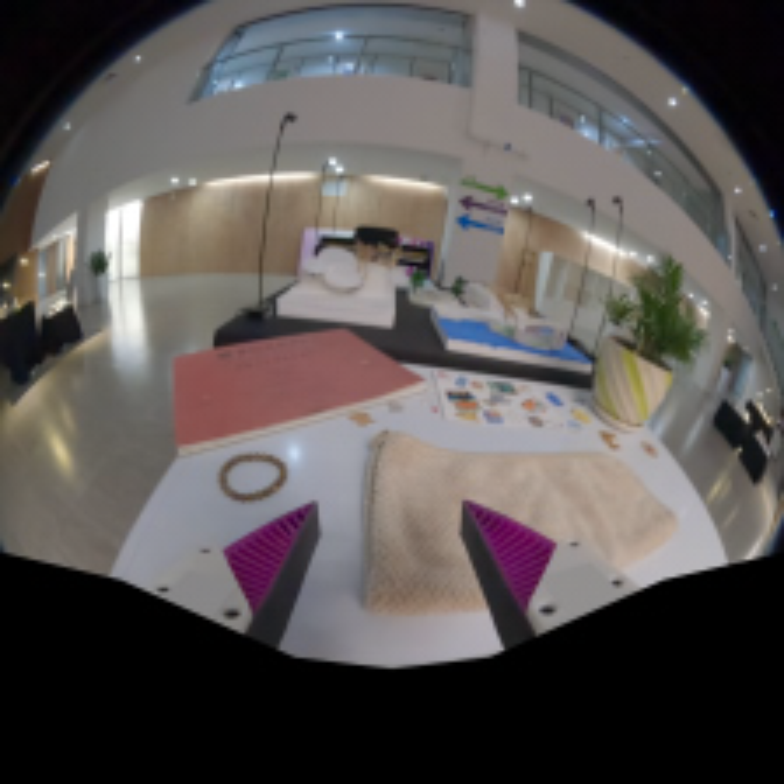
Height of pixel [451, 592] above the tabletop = 24mm.
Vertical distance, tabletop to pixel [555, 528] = 23mm.
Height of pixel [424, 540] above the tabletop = 25mm.
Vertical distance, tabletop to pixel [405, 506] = 26mm.
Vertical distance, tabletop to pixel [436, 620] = 0mm.
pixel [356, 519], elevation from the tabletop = 0mm.
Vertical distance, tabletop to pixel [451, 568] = 24mm.
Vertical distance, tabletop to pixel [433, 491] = 25mm.
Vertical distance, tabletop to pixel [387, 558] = 27mm.
